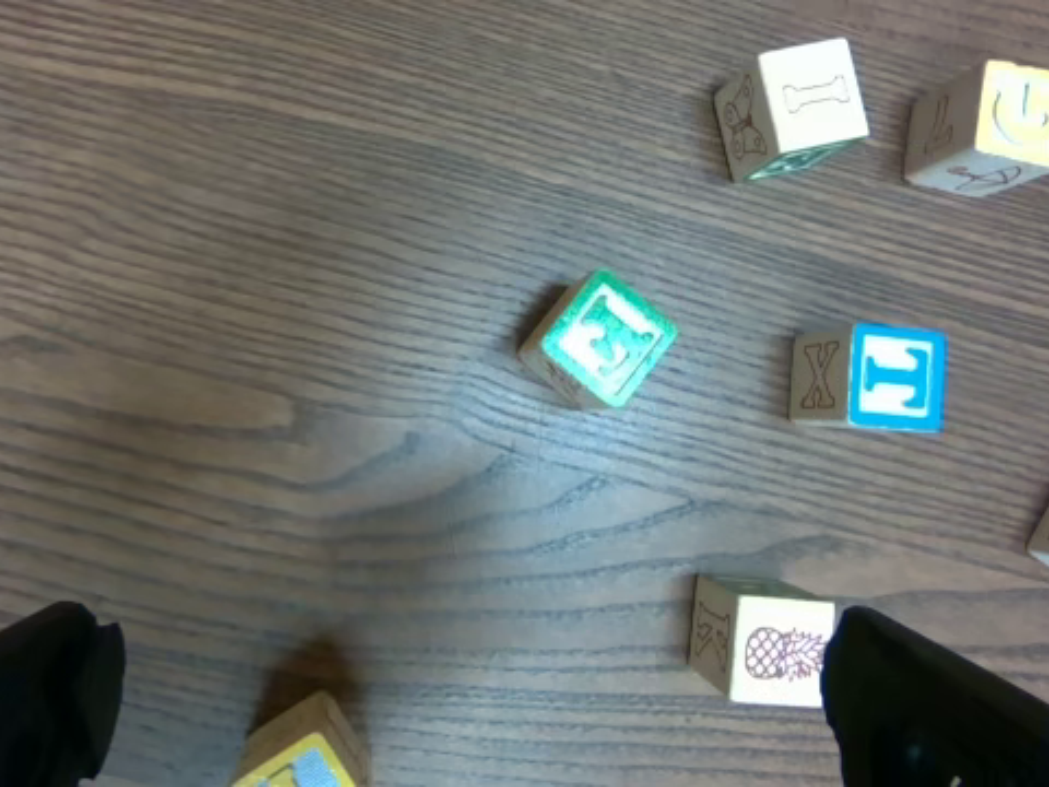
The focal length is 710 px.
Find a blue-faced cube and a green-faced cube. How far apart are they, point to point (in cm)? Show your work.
Blue-faced cube: pixel (866, 368), depth: about 21.0 cm
Green-faced cube: pixel (599, 342), depth: about 20.1 cm
Offset in the image plane: about 8.2 cm
Depth offset = 21.0 - 20.1 = 0.9 cm
Distance = sqrt(offset in the image plane^2 + depth offset^2) = sqrt(8.2^2 + 0.9^2) = 8.2 cm
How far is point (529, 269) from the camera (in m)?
0.232
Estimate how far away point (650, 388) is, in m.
0.234
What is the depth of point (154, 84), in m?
0.222
